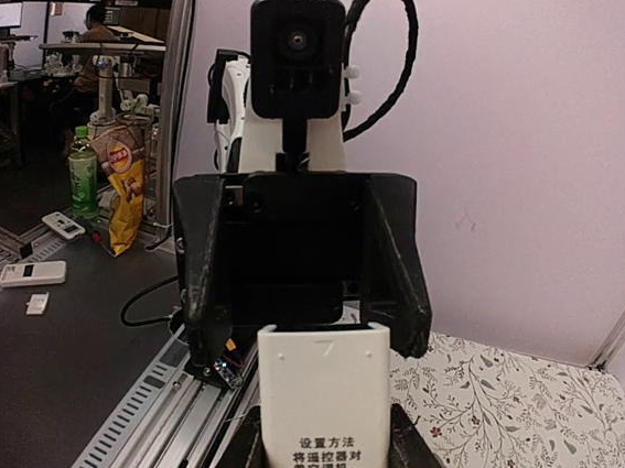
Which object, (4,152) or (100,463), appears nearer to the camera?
(100,463)

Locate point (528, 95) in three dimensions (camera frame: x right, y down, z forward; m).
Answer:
(0.349, -0.224, 0.511)

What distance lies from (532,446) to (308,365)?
22.79 inches

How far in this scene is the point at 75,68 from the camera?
8.372 ft

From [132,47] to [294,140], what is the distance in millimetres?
720

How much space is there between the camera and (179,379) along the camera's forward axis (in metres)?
0.468

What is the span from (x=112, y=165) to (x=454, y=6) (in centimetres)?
66.2

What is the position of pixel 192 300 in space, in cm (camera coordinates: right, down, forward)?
(-3.0, 1.7, 9.0)

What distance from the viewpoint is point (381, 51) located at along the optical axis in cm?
53.6

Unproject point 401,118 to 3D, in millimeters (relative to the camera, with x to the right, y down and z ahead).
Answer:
(146, -189, 585)

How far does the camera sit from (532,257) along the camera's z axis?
24.32 inches

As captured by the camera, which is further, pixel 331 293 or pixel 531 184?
pixel 531 184

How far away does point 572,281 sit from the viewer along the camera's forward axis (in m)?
0.614

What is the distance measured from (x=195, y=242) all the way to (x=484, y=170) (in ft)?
1.914

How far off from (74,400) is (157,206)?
1.450 ft

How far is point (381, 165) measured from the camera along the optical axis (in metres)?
0.626

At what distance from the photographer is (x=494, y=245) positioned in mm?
629

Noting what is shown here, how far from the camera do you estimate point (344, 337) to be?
0.077 meters

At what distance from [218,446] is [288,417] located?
1.317 feet

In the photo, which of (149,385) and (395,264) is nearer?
(395,264)

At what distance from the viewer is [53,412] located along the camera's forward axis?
36.0cm

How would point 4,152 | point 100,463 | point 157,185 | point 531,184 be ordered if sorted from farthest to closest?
point 4,152 → point 157,185 → point 531,184 → point 100,463

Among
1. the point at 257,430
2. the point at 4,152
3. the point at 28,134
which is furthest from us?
the point at 28,134
